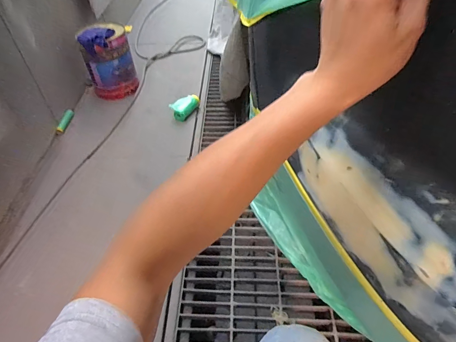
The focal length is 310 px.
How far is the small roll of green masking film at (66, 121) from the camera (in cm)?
161.5
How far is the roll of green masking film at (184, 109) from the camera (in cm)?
165.3
